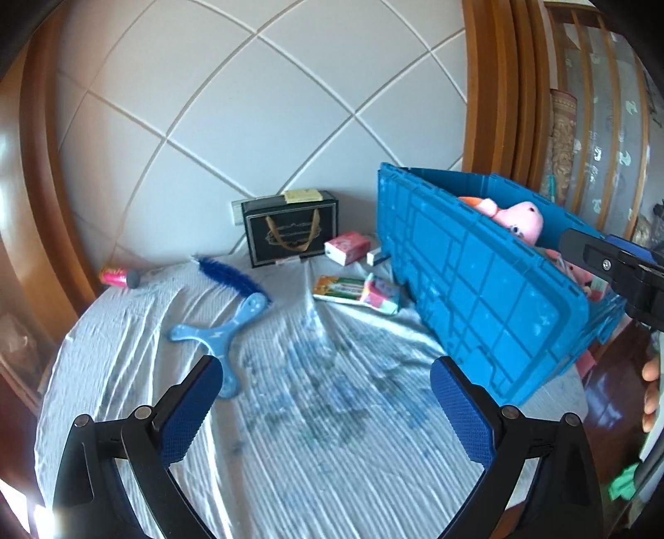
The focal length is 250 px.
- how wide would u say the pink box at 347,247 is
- Roughly 95 millimeters.
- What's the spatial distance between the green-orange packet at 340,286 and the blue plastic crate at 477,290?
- Roughly 375 millimeters.
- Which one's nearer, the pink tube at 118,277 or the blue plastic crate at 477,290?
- The blue plastic crate.
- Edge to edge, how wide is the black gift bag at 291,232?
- Roughly 271 millimeters.
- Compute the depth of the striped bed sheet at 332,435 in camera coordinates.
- Roughly 346 millimeters.
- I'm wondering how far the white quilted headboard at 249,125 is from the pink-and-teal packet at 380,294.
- Roughly 606 millimeters.
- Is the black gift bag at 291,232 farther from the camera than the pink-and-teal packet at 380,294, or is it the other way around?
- The black gift bag.
